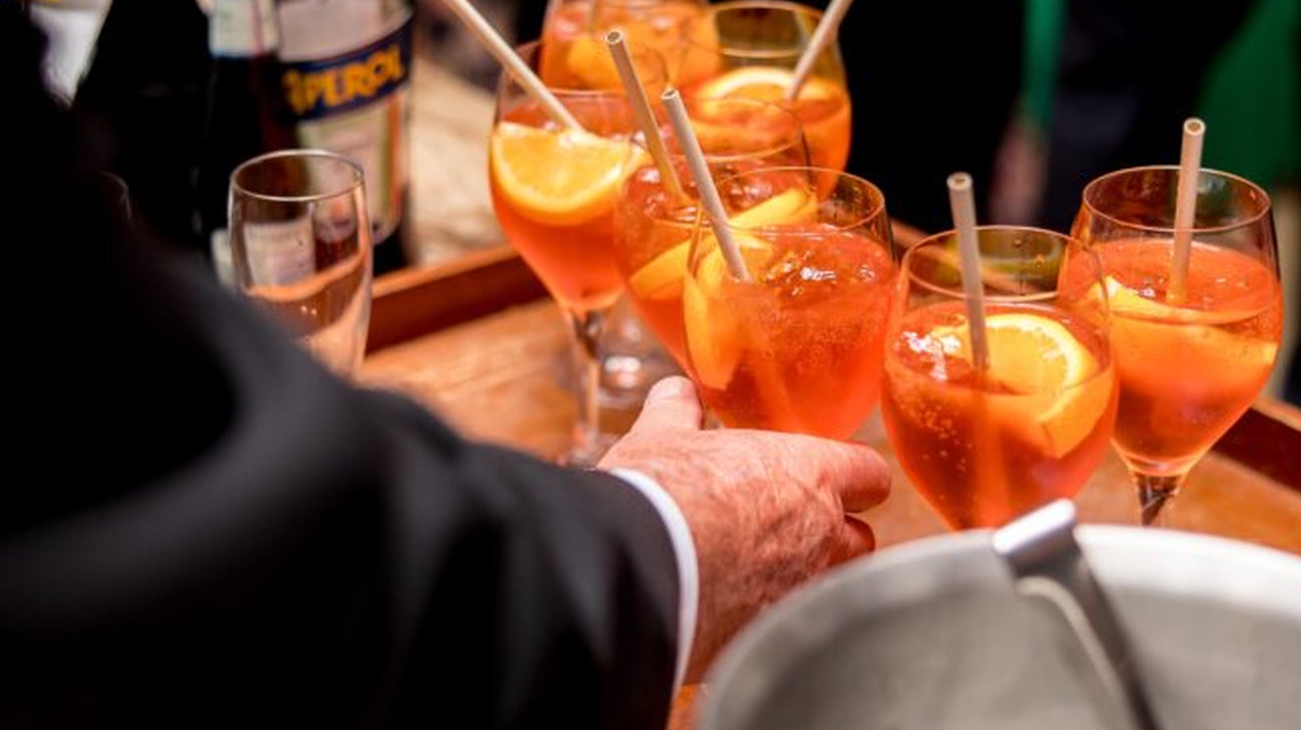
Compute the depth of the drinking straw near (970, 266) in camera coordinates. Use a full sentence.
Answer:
Measured from the camera, the drinking straw near (970, 266) is 94.0 centimeters away.
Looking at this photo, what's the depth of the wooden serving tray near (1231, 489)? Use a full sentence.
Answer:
The z-distance from the camera to the wooden serving tray near (1231, 489) is 120.5 centimeters.
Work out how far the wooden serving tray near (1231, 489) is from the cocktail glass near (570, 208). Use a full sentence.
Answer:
The distance from the wooden serving tray near (1231, 489) to the cocktail glass near (570, 208) is 34.8 centimeters.
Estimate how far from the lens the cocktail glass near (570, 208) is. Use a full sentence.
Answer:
The z-distance from the camera to the cocktail glass near (570, 208) is 118.3 centimeters.
